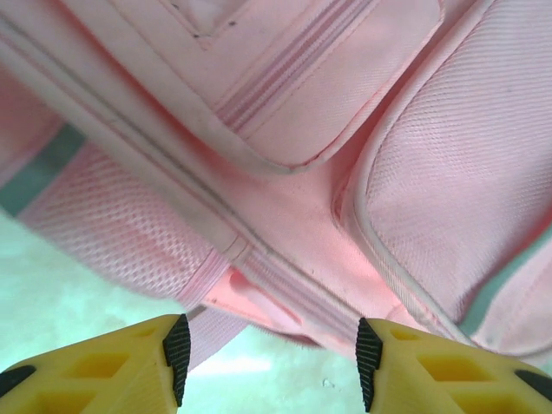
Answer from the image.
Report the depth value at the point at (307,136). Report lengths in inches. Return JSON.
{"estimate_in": 4.9}
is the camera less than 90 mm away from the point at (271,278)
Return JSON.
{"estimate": false}
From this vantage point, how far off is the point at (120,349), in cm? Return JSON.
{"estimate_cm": 7.1}
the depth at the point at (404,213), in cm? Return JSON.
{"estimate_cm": 14.7}
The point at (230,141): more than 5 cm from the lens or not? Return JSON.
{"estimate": true}
